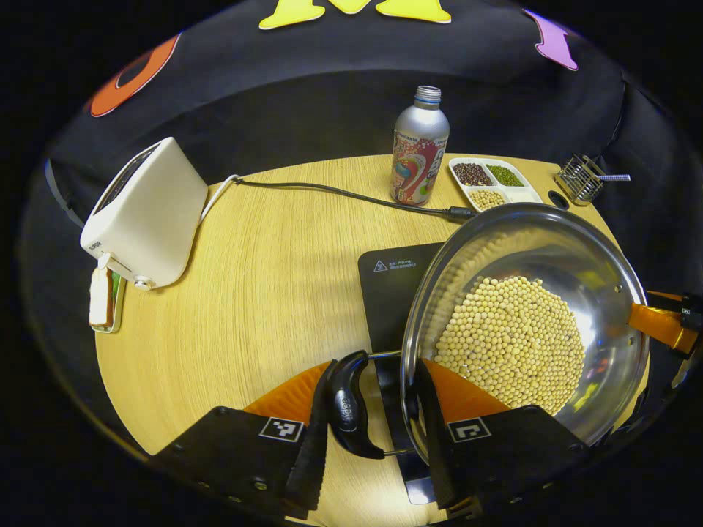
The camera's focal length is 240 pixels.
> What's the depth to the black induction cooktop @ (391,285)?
Estimated at 0.227 metres.
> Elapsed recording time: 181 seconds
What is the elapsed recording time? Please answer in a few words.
181 seconds
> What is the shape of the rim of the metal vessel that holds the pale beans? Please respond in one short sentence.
The rim of the vessel is round.
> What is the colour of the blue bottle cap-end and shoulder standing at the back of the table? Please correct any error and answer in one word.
Silver
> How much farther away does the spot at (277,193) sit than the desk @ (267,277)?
Depth difference is 0.070 metres.
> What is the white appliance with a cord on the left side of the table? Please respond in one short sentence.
The white appliance is a toaster.
